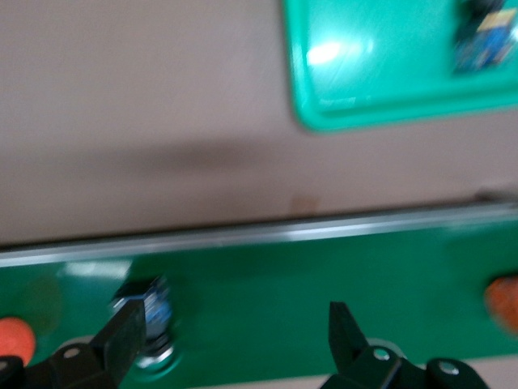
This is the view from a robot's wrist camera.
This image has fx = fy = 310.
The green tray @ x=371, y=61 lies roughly 25 cm from the fingertips.
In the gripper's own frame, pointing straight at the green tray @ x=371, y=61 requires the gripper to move up.
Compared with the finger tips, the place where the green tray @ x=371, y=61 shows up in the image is higher.
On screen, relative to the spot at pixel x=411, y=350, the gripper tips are higher.
